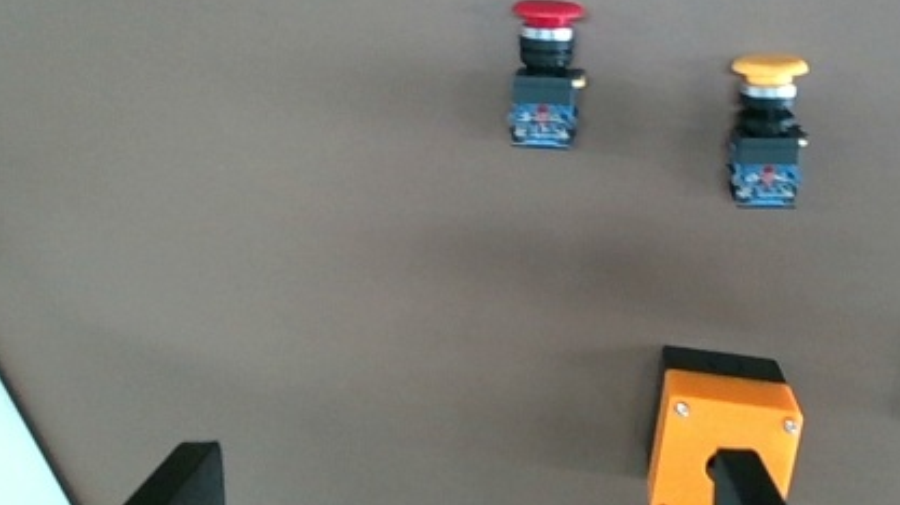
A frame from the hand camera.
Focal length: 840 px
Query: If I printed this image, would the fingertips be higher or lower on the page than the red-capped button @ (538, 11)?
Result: lower
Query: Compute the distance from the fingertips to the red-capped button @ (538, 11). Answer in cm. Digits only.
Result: 30.7
